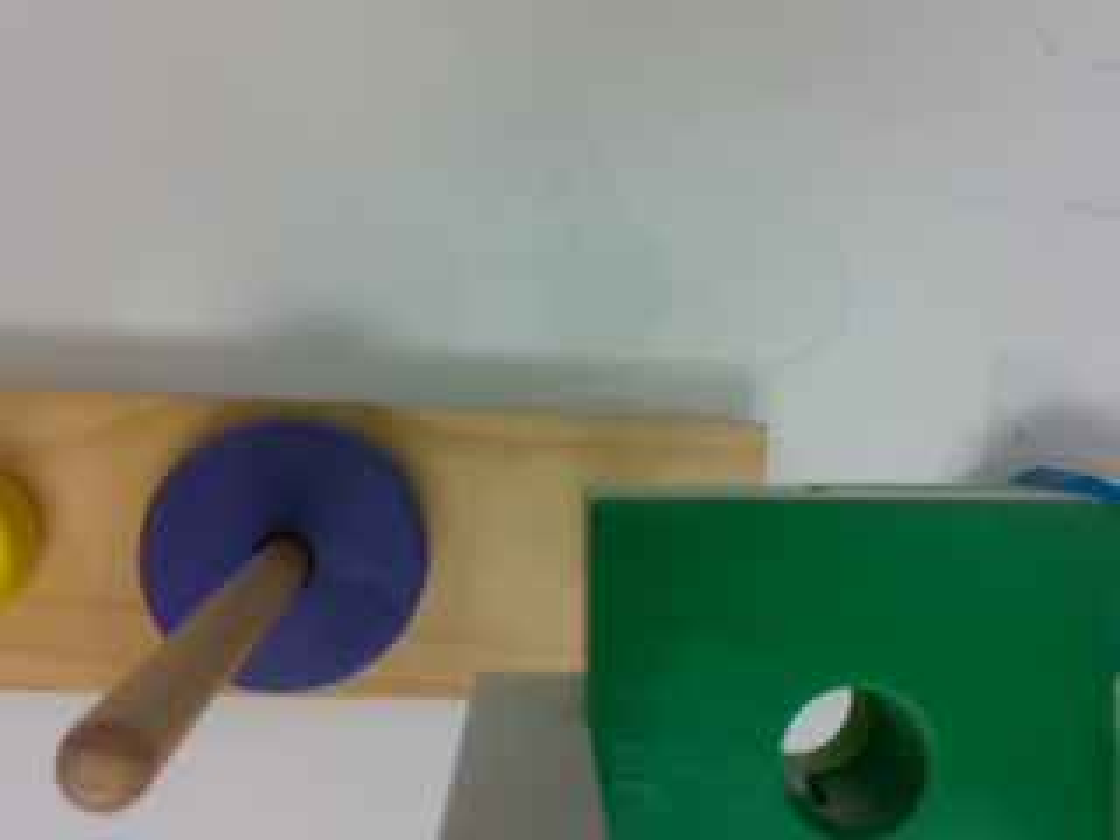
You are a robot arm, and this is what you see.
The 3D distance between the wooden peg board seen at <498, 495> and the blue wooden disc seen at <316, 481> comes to 5.4 cm.
